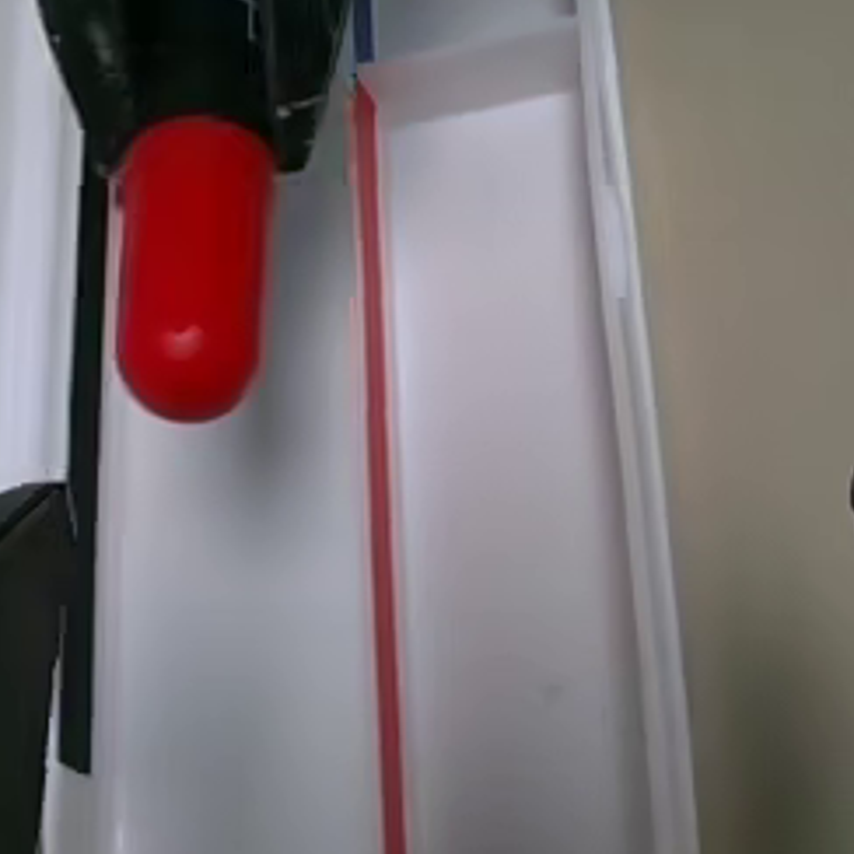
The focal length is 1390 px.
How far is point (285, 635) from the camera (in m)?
0.197
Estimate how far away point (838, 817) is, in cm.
17.5
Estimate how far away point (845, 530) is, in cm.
18.8
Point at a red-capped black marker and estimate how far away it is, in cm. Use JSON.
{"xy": [197, 166], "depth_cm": 16.5}
